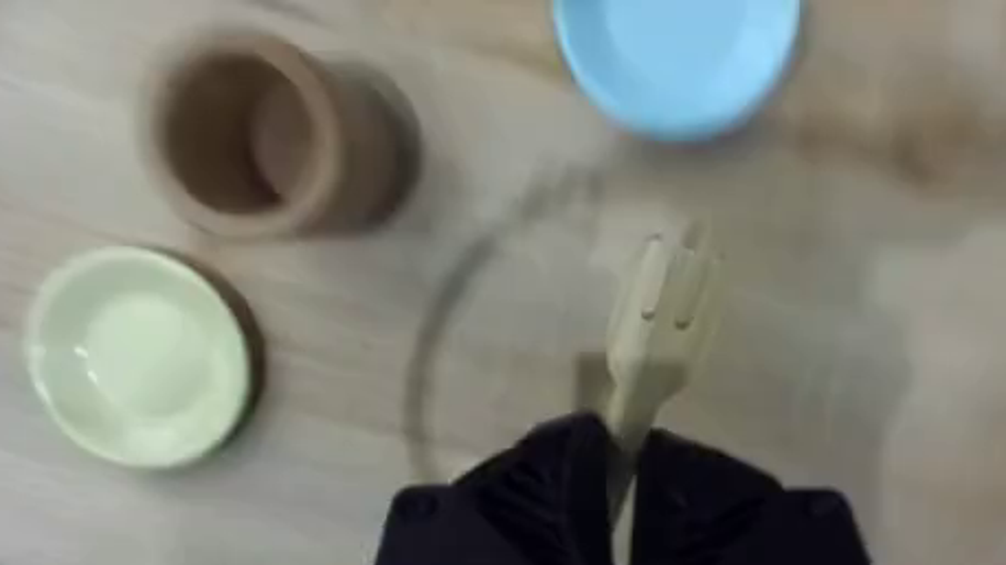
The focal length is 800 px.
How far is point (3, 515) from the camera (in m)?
0.312
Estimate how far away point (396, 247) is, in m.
0.288
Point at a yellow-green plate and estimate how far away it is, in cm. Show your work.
Location: (135, 339)
Endpoints: (53, 274), (221, 442)
Apparent size = sqrt((221 - 53)^2 + (442 - 274)^2) = 238 px
True size: about 8.1 cm
Depth = focal length * true size / apparent size = 800 * 8.1 / 238 = 27.2 cm
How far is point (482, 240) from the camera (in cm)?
28.6
